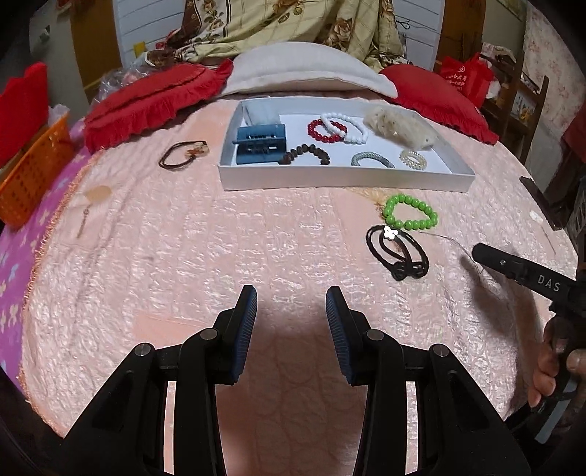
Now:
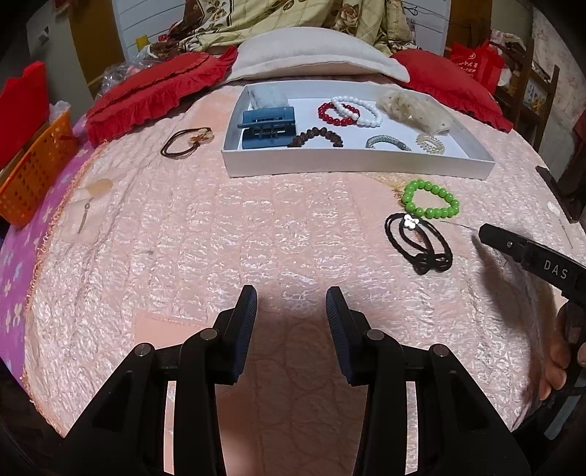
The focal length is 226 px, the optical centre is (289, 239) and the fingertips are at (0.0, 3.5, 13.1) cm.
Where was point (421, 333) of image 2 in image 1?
[398, 332]
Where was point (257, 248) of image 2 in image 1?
[250, 256]
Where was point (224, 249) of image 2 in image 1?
[220, 256]
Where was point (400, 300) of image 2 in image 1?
[379, 303]
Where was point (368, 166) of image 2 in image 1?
[353, 182]
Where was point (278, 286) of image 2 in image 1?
[268, 290]
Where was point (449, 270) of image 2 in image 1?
[426, 276]
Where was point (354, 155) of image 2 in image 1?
[339, 172]
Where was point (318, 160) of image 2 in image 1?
[306, 176]
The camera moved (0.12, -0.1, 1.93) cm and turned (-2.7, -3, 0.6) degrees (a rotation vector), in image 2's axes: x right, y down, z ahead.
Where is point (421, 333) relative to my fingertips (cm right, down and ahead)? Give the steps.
Match in image 1: (398, 332)
Lens distortion: too large to triangulate
Estimated depth ≈ 12.7 cm
Right of the camera ≈ 9.0 cm
Down from the camera ≈ 6.5 cm
Offset = (right, down, depth) - fingertips = (9.0, 6.5, 12.7) - (0.0, 3.5, 13.1) = (9.0, 3.0, -0.4) cm
Between the fingers? no
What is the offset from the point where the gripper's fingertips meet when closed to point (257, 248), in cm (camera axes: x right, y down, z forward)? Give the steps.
Match in image 1: (250, 256)
Lens distortion: small
Without the rotation = (250, 256) rotated by (2.7, 3, -0.6) degrees = (262, 246)
Shift in x = 262 - 257 = 5 px, too small to triangulate
Estimated depth ≈ 17.0 cm
Right of the camera = (x - centre x) · depth / focal length = (257 - 289) · 17.0 / 226 = -2.4 cm
Down from the camera = (y - centre y) · depth / focal length = (248 - 239) · 17.0 / 226 = 0.7 cm
Offset = (right, down, depth) - fingertips = (-2.4, 0.7, 17.0) - (0.0, 3.5, 13.1) = (-2.4, -2.8, 3.9) cm
Between the fingers? no
